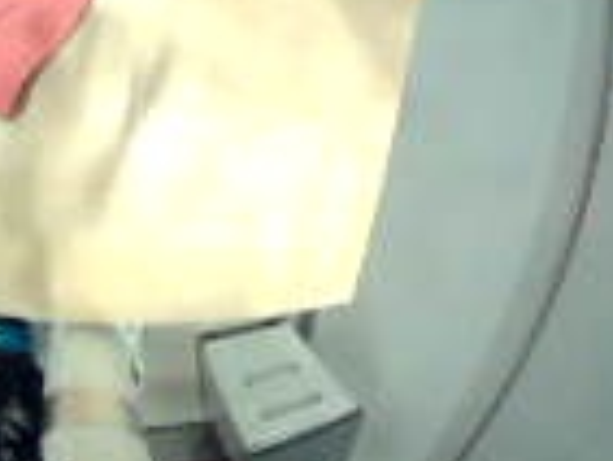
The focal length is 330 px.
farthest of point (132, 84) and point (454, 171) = point (454, 171)
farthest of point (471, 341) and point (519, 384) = point (471, 341)
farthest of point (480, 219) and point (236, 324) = point (236, 324)
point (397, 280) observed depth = 1.018 metres
